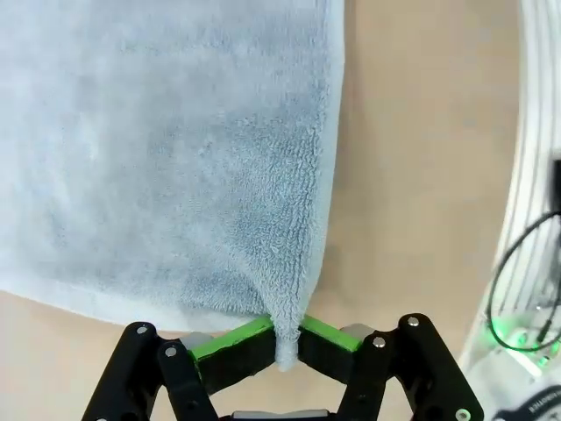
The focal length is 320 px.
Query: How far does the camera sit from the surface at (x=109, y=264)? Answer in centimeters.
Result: about 16.2 centimeters
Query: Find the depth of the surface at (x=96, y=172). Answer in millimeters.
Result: about 153 millimeters
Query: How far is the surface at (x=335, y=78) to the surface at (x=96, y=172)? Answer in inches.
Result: about 5.2 inches
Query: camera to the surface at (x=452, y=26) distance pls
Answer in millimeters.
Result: about 143 millimeters
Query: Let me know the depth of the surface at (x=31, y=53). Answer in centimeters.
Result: about 13.3 centimeters
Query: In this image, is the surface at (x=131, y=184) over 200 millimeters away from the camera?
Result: no
